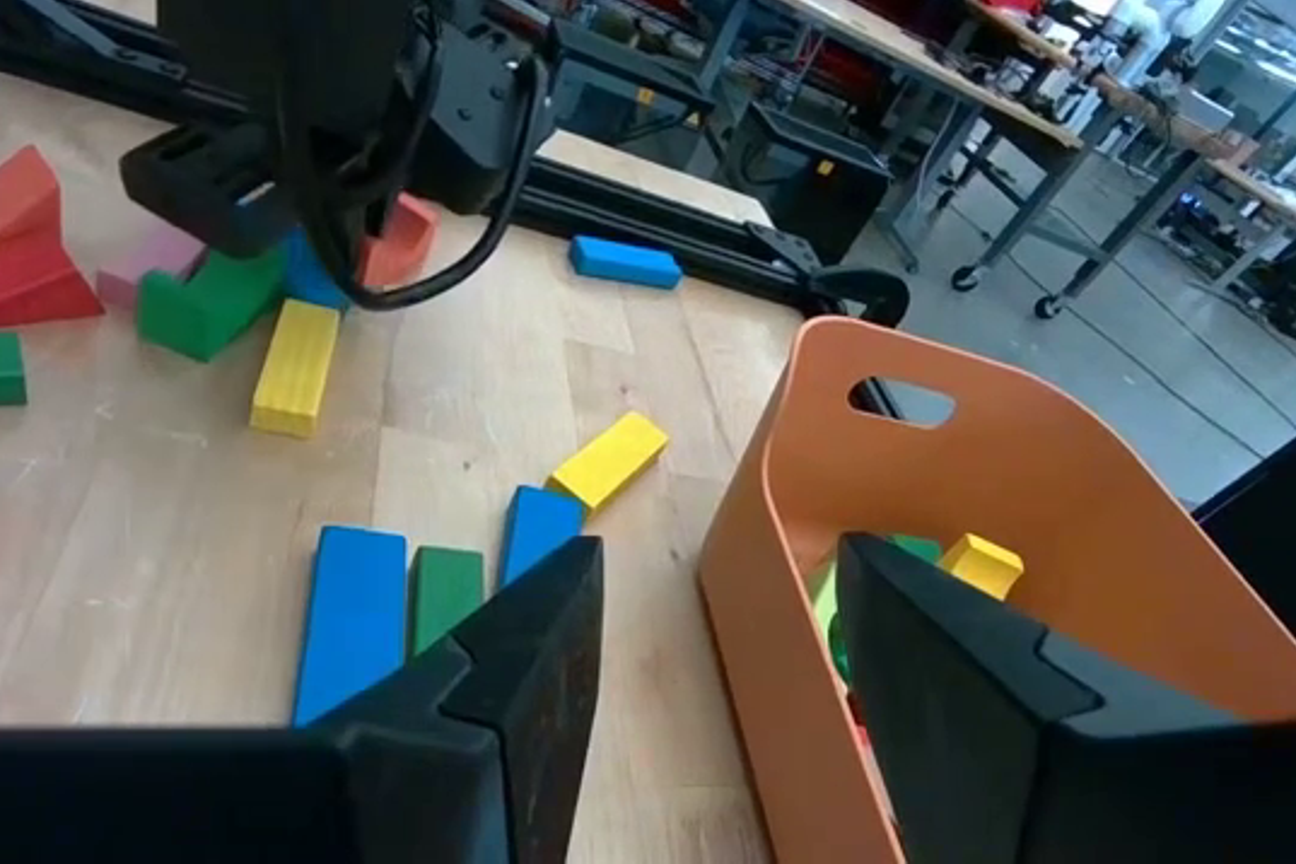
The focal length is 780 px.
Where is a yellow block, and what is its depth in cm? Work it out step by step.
Pixel: (288, 394)
Edges: (267, 362), (325, 376)
Apparent size = sqrt((325 - 267)^2 + (376 - 362)^2) = 60 px
Actual size ≈ 2.3 cm
Depth = focal length * actual size / apparent size = 780 * 2.3 / 60 = 29.9 cm
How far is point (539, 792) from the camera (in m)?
0.073
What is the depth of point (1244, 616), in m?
0.294
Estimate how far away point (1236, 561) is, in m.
1.224
